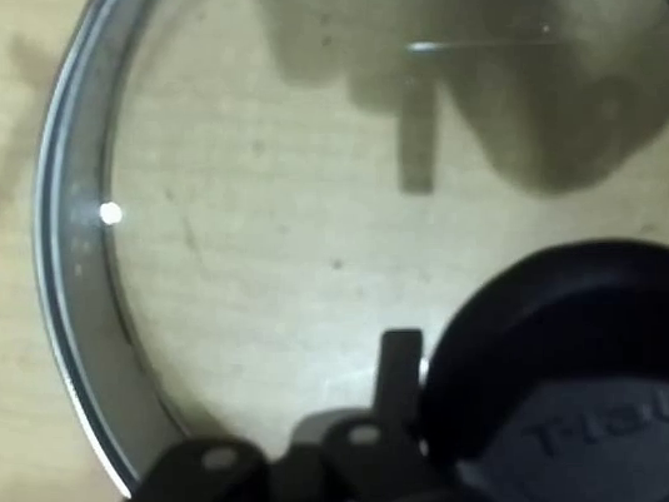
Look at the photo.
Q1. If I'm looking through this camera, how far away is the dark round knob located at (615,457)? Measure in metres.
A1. 0.13

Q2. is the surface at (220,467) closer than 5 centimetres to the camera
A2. no

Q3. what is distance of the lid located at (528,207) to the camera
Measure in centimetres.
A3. 20

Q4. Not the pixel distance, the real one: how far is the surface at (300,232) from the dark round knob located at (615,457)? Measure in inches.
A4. 4

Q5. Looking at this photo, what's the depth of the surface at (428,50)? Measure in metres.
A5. 0.19

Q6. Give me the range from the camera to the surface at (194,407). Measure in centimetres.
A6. 23

